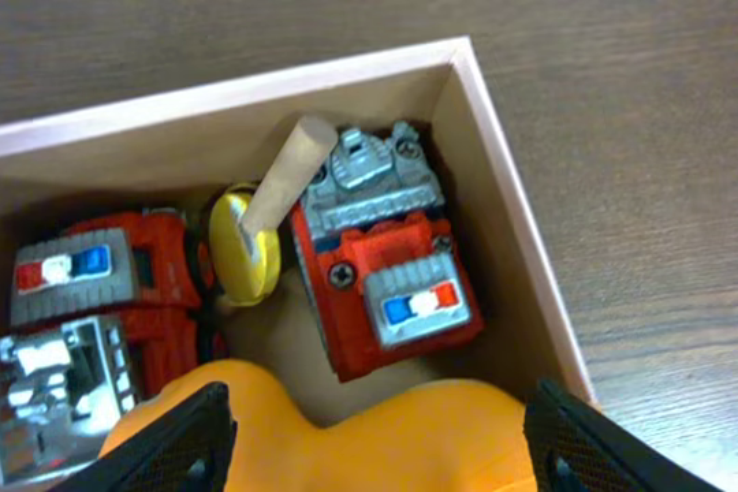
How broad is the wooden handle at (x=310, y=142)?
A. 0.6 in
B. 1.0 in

A

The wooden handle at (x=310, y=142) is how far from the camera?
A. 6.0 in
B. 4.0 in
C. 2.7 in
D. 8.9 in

A

